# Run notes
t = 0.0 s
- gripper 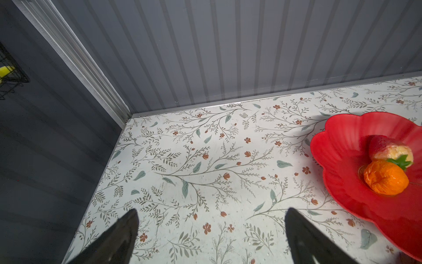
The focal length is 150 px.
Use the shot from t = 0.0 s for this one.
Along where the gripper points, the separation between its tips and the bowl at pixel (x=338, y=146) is 0.212 meters.
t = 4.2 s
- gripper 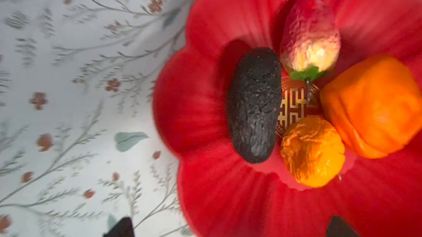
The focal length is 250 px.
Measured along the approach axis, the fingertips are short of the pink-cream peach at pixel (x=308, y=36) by 0.142 meters.
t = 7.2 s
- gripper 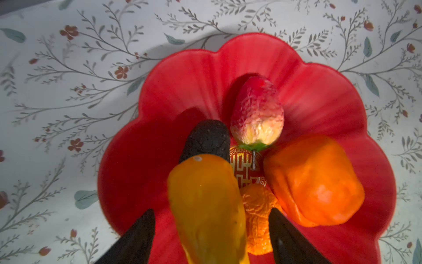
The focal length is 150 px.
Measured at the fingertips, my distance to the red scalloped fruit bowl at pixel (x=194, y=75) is 0.113 meters.
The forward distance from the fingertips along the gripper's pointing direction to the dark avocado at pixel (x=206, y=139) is 0.051 meters.
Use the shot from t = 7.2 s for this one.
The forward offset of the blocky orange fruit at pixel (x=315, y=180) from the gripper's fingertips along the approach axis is 0.022 meters.
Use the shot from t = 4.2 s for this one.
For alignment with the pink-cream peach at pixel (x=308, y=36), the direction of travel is right.
